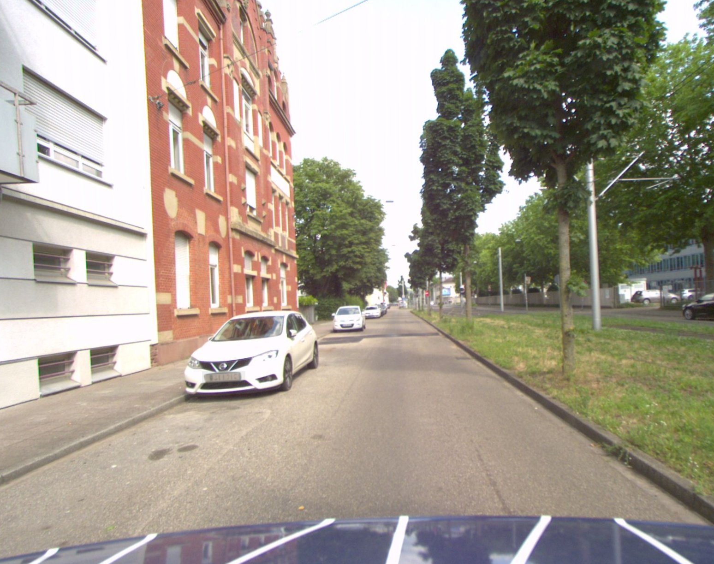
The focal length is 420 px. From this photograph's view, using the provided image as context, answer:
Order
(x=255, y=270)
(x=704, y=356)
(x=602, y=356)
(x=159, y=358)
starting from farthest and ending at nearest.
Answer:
(x=255, y=270), (x=159, y=358), (x=602, y=356), (x=704, y=356)

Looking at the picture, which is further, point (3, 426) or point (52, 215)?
point (52, 215)

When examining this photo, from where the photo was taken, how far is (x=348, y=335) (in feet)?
74.7

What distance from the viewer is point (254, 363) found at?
7.43 m

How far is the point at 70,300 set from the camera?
9053mm

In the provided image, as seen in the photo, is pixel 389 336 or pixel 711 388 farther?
pixel 389 336

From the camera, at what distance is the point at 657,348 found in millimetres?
9999

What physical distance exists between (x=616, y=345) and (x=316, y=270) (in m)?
34.3

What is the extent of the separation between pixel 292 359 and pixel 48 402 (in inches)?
173

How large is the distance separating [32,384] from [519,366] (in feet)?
30.7

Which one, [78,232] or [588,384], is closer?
[588,384]

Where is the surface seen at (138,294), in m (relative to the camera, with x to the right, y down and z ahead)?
(-5.34, 0.35, 11.19)

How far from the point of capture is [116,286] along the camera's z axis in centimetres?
1043

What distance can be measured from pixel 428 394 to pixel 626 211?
88.1 feet

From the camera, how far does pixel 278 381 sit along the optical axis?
7.55m

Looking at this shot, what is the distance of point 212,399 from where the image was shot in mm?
7198

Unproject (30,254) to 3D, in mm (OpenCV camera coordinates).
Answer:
(-5837, -466, 8417)

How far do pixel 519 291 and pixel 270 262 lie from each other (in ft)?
195

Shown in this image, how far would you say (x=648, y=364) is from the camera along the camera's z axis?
8067 mm

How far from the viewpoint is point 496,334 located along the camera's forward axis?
56.5 ft

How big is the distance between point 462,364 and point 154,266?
340 inches

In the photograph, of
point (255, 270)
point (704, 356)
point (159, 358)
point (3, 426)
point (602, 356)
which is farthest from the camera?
point (255, 270)

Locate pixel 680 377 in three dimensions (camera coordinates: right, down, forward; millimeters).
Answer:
(5796, 1693, 6796)
